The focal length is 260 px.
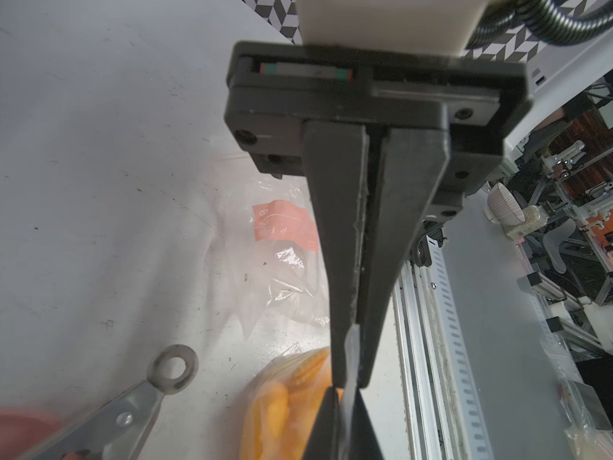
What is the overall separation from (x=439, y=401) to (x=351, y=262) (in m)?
0.279

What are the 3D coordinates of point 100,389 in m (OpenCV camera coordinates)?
(-0.107, 0.078, 0.140)

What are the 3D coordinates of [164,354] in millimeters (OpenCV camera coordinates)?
(-85, 71, 159)

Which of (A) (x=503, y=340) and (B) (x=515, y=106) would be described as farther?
(A) (x=503, y=340)

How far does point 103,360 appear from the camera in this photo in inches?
5.72

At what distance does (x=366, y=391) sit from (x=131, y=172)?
25.6 cm

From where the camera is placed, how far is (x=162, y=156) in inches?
8.79

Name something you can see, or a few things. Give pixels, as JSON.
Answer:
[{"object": "orange cookies", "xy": [283, 401]}]

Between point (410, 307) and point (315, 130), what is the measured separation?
0.288m

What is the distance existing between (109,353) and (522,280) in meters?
0.732

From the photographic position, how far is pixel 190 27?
1.065 ft

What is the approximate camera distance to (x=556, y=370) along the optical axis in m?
0.441

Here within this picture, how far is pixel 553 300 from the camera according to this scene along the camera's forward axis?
23.07 inches

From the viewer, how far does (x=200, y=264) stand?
0.645ft

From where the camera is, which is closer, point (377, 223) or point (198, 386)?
point (377, 223)

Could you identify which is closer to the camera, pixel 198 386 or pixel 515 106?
pixel 515 106

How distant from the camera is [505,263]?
0.547 metres

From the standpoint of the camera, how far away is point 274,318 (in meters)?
0.207
